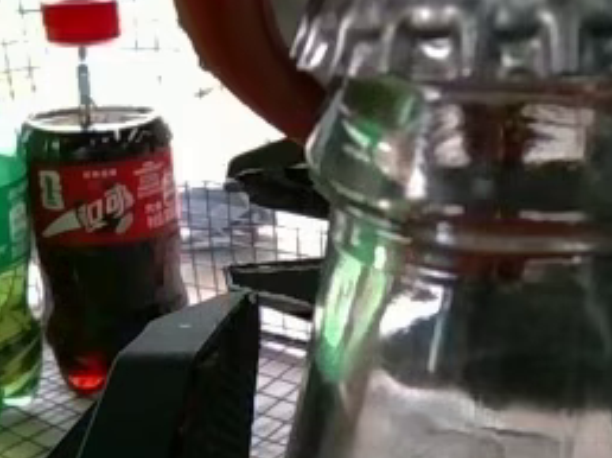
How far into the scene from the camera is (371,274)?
74mm

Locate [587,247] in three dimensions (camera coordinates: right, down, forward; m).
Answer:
(0.021, 0.001, 0.068)

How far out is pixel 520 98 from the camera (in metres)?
0.064

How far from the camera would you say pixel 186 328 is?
0.085 meters

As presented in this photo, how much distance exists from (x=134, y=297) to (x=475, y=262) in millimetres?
332

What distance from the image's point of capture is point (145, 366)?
79 mm

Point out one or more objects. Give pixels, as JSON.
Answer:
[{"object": "crown cap", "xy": [542, 5]}]

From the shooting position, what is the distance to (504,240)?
68mm

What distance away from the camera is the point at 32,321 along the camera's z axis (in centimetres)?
38.2

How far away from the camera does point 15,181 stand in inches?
14.06

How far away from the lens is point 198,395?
0.256 feet

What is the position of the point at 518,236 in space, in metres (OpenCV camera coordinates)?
(0.016, 0.000, 0.068)
